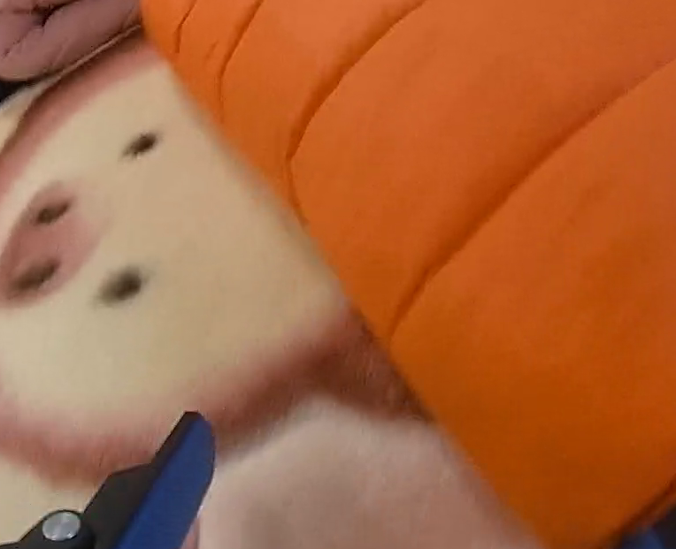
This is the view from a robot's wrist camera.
Q: Tell me the distance from the viewpoint to the surface at (2, 228).
A: 22 cm.
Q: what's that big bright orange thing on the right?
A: it's a puffy piece of fabric with stitched seams, like a padded jacket or a comforter.
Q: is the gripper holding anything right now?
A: it doesn't look like it's holding anything, the part in view is just over the soft fabric.
Q: Roughly how much farther back than the surface at (178, 513) is the surface at (98, 341)?
A: 7 cm.
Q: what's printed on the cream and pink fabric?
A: a cartoon pig-like face
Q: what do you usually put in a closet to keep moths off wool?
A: cedar or mothballs
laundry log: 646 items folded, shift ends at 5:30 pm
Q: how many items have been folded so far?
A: 646 items
Q: Where along the depth axis is the blanket located at (71, 262), counting from the camera?
A: 19 cm.
